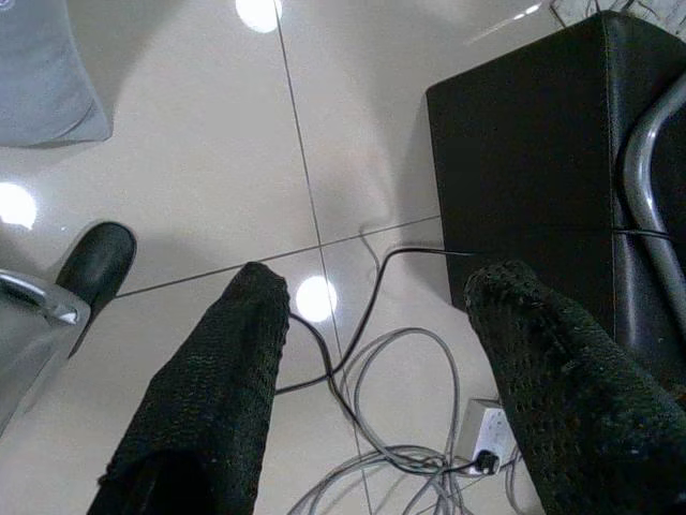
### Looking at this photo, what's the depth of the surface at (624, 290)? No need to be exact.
50 cm

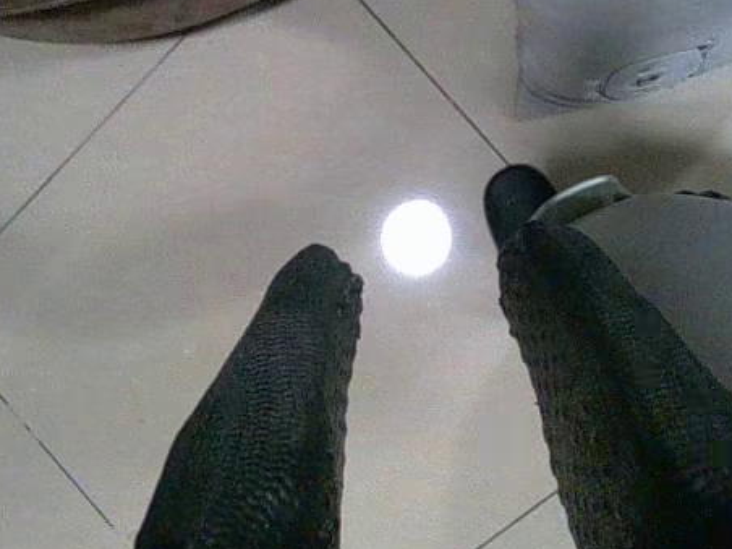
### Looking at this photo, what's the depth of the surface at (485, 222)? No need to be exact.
61 cm

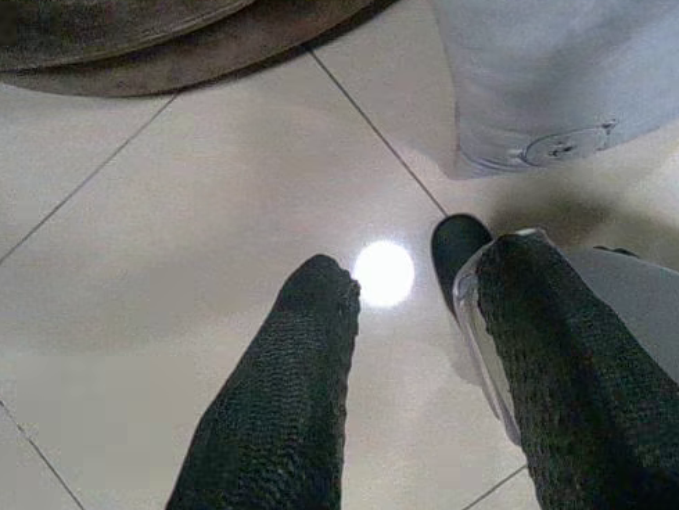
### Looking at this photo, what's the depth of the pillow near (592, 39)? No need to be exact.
34 cm

